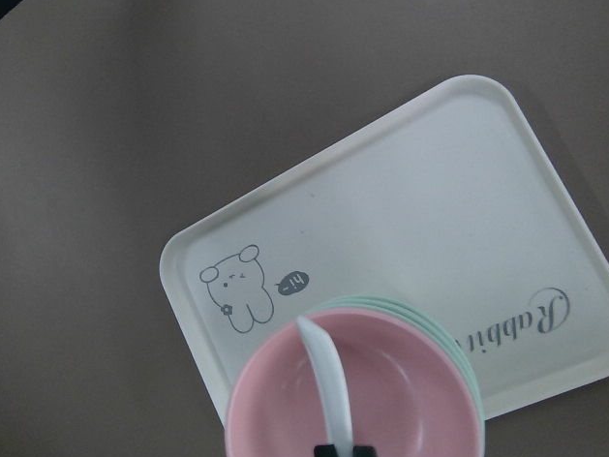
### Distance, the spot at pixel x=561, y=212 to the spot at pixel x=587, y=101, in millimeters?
74 millimeters

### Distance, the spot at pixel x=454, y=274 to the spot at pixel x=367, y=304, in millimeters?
65 millimeters

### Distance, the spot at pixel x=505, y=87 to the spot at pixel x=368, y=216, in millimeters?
128 millimeters

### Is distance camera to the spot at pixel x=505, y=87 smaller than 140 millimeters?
no

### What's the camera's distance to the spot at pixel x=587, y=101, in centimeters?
29.0 centimeters

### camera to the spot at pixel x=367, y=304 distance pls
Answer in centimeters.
32.5 centimeters

